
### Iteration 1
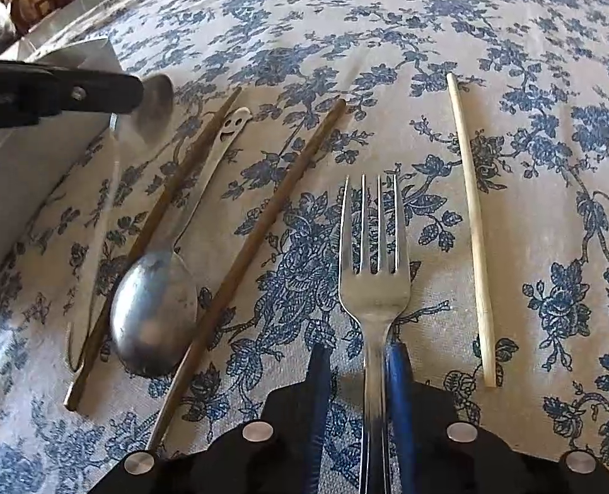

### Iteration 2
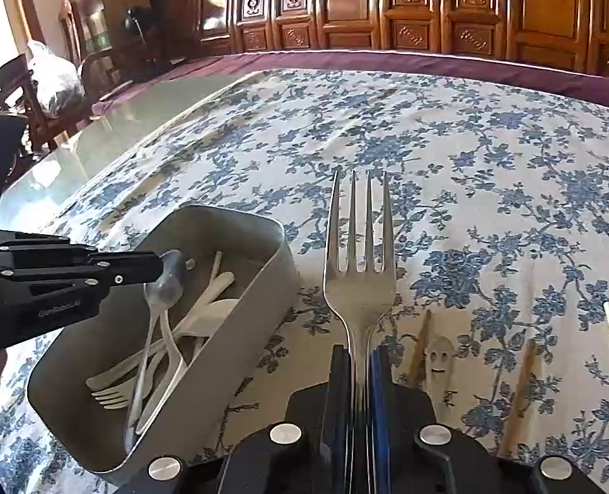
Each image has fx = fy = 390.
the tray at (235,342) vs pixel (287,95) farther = pixel (287,95)
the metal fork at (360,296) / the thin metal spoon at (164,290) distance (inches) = 6.4
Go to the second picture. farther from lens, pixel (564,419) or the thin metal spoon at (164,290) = thin metal spoon at (164,290)
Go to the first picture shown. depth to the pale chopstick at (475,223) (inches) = 5.9
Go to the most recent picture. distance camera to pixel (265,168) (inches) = 17.8
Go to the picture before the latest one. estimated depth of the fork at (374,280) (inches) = 5.7
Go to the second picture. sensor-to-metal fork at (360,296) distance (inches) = 5.6
